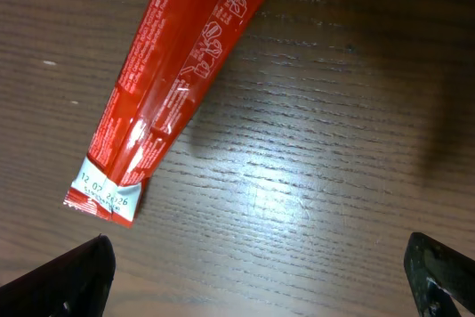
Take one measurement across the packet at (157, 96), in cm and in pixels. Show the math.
True span ≈ 2.9 cm
Endpoints: (119, 74), (191, 116)
Span in the image = √((191 - 119)² + (116 - 74)²) = 83 px
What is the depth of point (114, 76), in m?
0.116
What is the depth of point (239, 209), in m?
0.134
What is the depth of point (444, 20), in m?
0.085
